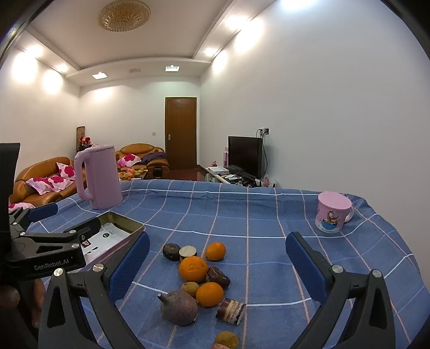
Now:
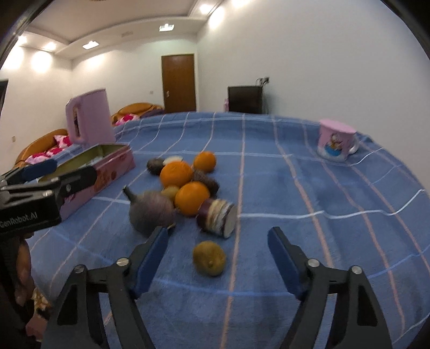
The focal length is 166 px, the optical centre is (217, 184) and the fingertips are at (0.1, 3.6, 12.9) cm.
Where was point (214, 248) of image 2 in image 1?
[231, 338]
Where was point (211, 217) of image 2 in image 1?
[228, 315]
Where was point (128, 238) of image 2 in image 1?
[159, 322]
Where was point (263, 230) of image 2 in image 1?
[265, 318]
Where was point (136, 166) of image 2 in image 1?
[150, 245]
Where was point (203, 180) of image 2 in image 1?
[217, 278]
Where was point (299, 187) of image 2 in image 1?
[295, 274]
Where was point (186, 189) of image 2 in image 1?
[206, 288]
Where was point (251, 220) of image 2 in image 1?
[256, 309]
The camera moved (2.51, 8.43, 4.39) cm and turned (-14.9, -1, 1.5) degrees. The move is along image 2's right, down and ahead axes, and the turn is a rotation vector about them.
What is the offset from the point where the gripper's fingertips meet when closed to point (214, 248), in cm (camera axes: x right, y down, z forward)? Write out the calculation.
Match in image 1: (231, 338)
Lens distortion: too large to triangulate
Depth ≈ 12.0 cm
Right of the camera ≈ -0.2 cm
Down from the camera ≈ 4.9 cm
From the fingertips = (right, down, depth) − fingertips = (-0.2, 4.9, 12.0) − (0.1, 3.6, 12.9) = (-0.3, 1.3, -0.9) cm
Between the fingers? yes
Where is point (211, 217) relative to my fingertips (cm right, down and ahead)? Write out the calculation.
Match in image 1: (228, 315)
Lens distortion: too large to triangulate
Depth ≈ 14.5 cm
Right of the camera = (x − centre x) × depth ÷ focal length = (211 − 217) × 14.5 ÷ 166 = -0.5 cm
Down from the camera = (y − centre y) × depth ÷ focal length = (217 − 184) × 14.5 ÷ 166 = 2.9 cm
From the fingertips = (right, down, depth) − fingertips = (-0.5, 2.9, 14.5) − (0.1, 3.6, 12.9) = (-0.6, -0.7, 1.6) cm
Between the fingers? no
